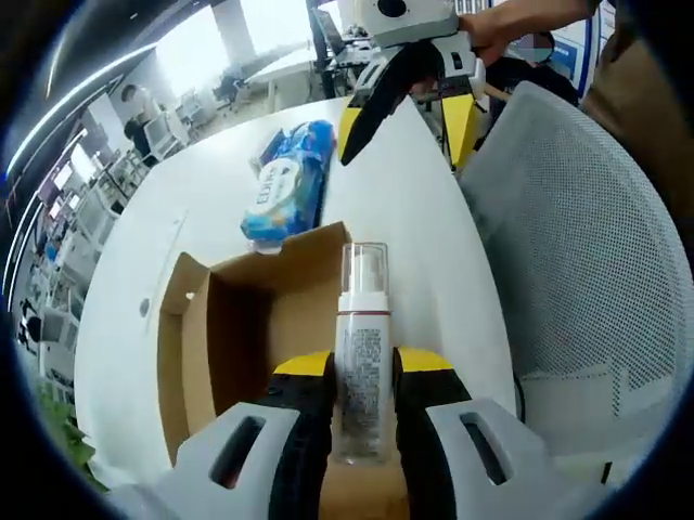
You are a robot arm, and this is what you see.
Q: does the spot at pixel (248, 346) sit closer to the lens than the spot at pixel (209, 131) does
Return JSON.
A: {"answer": true}
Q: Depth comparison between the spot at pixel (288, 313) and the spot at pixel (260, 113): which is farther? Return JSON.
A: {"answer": "spot at pixel (260, 113)"}
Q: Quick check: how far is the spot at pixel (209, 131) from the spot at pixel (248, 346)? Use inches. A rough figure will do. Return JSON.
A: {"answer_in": 162}
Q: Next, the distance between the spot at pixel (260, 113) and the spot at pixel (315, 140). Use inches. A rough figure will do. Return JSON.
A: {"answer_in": 128}
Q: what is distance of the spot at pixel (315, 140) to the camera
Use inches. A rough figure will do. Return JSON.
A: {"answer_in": 15}
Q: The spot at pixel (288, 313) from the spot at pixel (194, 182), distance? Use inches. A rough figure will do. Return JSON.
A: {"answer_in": 20}
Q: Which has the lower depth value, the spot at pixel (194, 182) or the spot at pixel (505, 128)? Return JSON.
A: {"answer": "spot at pixel (505, 128)"}
